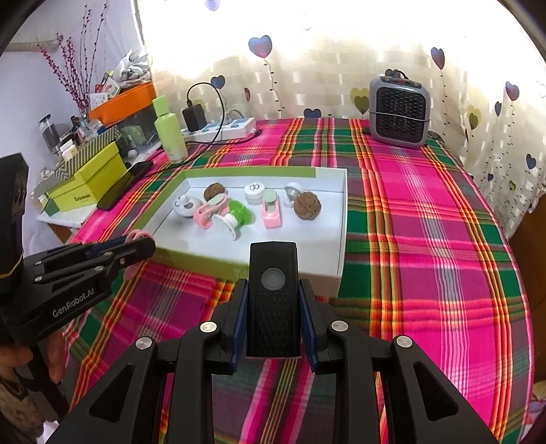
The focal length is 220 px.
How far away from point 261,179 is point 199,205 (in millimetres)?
89

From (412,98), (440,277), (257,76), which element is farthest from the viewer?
(257,76)

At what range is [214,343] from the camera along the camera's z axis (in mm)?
70

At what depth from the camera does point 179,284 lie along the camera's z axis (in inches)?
7.95

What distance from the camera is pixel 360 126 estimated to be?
43.1 cm

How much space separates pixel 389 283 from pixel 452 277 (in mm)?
72

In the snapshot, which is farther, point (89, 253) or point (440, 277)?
point (440, 277)

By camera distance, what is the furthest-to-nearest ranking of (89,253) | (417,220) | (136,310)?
(417,220) > (136,310) > (89,253)

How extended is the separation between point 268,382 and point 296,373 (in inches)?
0.83

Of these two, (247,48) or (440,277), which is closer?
(440,277)

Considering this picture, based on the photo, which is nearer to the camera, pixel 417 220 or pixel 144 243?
pixel 144 243

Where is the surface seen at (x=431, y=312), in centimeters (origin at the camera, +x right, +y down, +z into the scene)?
(13.6, 7.5, 13.5)

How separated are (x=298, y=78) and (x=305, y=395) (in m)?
0.60

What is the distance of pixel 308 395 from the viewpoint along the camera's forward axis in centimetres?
11.5

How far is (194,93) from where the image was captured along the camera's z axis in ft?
1.82

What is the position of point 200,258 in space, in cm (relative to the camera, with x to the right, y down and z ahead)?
(-6.4, 3.2, 18.0)

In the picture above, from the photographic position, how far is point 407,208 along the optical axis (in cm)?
22.7

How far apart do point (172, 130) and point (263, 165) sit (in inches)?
8.56

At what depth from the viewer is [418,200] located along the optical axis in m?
0.23

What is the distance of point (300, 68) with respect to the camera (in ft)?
1.44

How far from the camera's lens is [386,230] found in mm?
209

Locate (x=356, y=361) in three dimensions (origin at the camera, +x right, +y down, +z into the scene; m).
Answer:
(0.027, 0.045, 0.055)

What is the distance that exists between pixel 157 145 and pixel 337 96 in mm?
554
